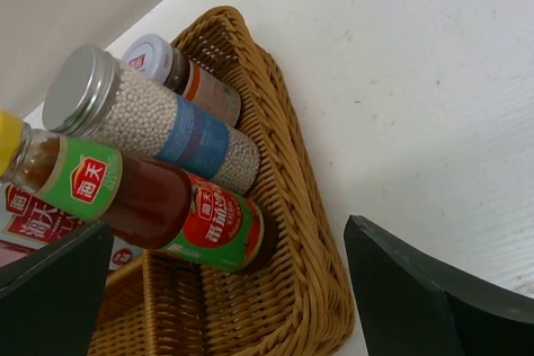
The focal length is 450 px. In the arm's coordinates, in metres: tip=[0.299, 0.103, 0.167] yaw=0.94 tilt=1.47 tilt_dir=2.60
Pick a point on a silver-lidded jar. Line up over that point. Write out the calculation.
Silver-lidded jar: pixel (161, 128)
Going straight down, the gripper lands at: (407, 311)
Offset right in the image ≈ -0.089 m
Offset up in the image ≈ 0.108 m
Image right, in the arm's axes = (cos(yaw), sin(yaw)) = (cos(0.94), sin(0.94)) = (0.590, 0.808)
Image up, in the arm's axes = (-sin(yaw), cos(yaw)) = (-0.808, 0.590)
Move = offset right · image right + offset up · image up = -0.089 · (0.590, 0.808) + 0.108 · (-0.808, 0.590) = (-0.140, -0.008) m
New position = tip + move = (0.299, 0.103) + (-0.140, -0.008) = (0.159, 0.095) m
Length of the move = √((-0.140)² + (-0.008)²) = 0.140 m
Already lined up (within 0.02 m)? 0.140 ≥ 0.02, so no
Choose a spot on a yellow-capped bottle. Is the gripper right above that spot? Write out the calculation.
Yellow-capped bottle: pixel (140, 201)
Going straight down, the gripper lands at: (407, 311)
Offset right in the image ≈ -0.083 m
Offset up in the image ≈ 0.049 m
Image right, in the arm's axes = (cos(yaw), sin(yaw)) = (cos(0.94), sin(0.94)) = (0.590, 0.808)
Image up, in the arm's axes = (-sin(yaw), cos(yaw)) = (-0.808, 0.590)
Move = offset right · image right + offset up · image up = -0.083 · (0.590, 0.808) + 0.049 · (-0.808, 0.590) = (-0.089, -0.038) m
New position = tip + move = (0.299, 0.103) + (-0.089, -0.038) = (0.210, 0.065) m
Length of the move = √((-0.089)² + (-0.038)²) = 0.097 m
Lined up (within 0.02 m)? 0.097 ≥ 0.02, so no
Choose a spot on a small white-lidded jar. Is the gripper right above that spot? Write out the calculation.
Small white-lidded jar: pixel (185, 77)
Going straight down, the gripper lands at: (407, 311)
Offset right in the image ≈ -0.099 m
Offset up in the image ≈ 0.176 m
Image right, in the arm's axes = (cos(yaw), sin(yaw)) = (cos(0.94), sin(0.94)) = (0.590, 0.808)
Image up, in the arm's axes = (-sin(yaw), cos(yaw)) = (-0.808, 0.590)
Move = offset right · image right + offset up · image up = -0.099 · (0.590, 0.808) + 0.176 · (-0.808, 0.590) = (-0.201, 0.024) m
New position = tip + move = (0.299, 0.103) + (-0.201, 0.024) = (0.098, 0.127) m
Length of the move = √((-0.201)² + 0.024²) = 0.202 m
Lined up (within 0.02 m)? 0.202 ≥ 0.02, so no
